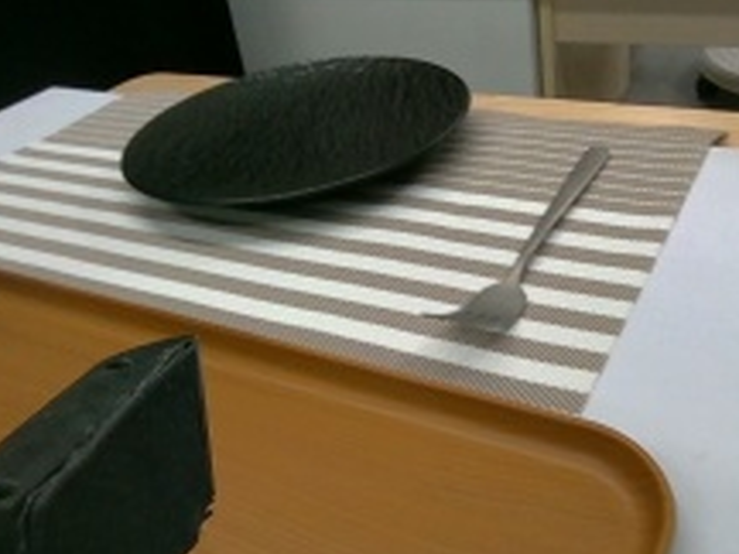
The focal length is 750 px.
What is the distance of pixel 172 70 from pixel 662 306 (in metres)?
1.374

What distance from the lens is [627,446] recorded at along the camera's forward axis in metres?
0.213

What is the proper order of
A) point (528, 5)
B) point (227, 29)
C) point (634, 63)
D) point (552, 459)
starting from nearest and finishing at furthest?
1. point (552, 459)
2. point (528, 5)
3. point (227, 29)
4. point (634, 63)

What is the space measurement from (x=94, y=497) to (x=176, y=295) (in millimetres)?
295

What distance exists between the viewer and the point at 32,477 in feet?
0.215

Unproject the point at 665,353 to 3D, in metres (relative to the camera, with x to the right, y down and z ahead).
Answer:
(0.109, 0.028, 0.262)

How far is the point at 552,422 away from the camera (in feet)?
0.754

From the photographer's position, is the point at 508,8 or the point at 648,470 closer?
the point at 648,470

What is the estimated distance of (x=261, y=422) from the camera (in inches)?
10.62

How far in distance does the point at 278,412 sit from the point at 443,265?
0.107 metres

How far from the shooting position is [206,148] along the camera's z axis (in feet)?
1.548

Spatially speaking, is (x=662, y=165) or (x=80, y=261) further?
(x=80, y=261)

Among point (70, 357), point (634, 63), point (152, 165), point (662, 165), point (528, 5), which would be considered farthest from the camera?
point (634, 63)

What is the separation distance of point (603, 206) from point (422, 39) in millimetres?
1317

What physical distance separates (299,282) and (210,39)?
1334mm

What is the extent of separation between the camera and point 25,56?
1255mm

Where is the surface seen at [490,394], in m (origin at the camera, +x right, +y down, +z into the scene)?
(0.044, 0.043, 0.263)

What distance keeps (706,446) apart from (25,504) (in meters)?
0.214

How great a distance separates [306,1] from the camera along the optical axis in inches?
65.76

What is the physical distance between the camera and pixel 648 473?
0.675ft

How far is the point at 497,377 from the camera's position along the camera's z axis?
0.884ft

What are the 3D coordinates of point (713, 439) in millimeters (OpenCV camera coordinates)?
(111, 52, 226)

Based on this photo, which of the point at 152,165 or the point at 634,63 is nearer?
the point at 152,165
